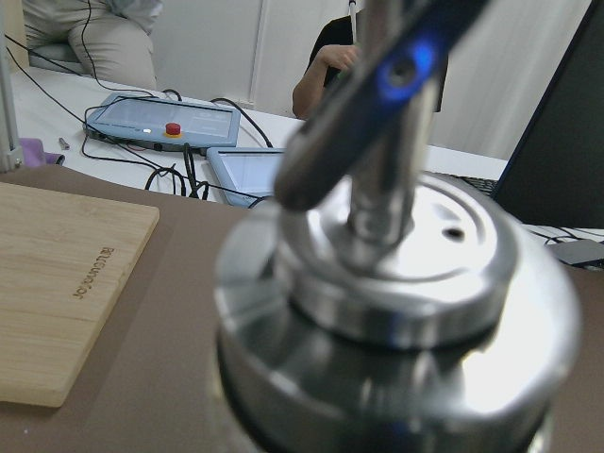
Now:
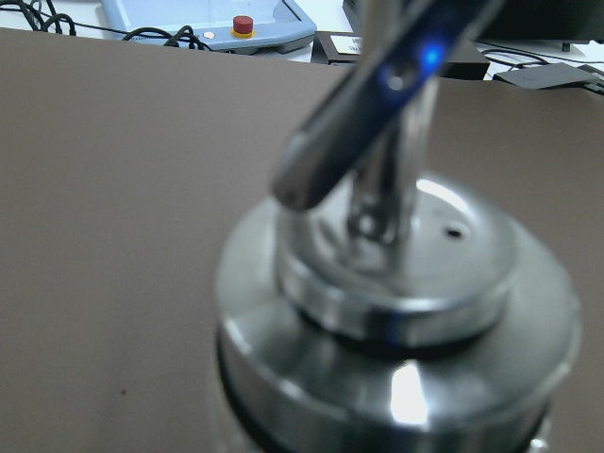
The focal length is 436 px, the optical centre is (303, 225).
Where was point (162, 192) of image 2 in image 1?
hidden
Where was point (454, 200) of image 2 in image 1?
moved
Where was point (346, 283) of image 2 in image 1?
moved
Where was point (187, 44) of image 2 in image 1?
hidden
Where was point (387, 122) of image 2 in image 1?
on the gripper
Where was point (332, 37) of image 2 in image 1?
hidden
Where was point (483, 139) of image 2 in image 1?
hidden
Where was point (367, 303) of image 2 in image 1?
moved
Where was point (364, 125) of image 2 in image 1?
on the gripper
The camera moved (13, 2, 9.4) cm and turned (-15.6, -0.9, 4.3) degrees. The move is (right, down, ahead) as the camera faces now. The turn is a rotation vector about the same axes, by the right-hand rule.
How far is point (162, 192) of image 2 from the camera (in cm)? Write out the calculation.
Same point in image 1: hidden, so can't triangulate
Estimated depth ≈ 29.7 cm
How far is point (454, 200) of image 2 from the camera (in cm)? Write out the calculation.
Same point in image 1: it moved, so can't triangulate
Estimated depth ≈ 12.7 cm
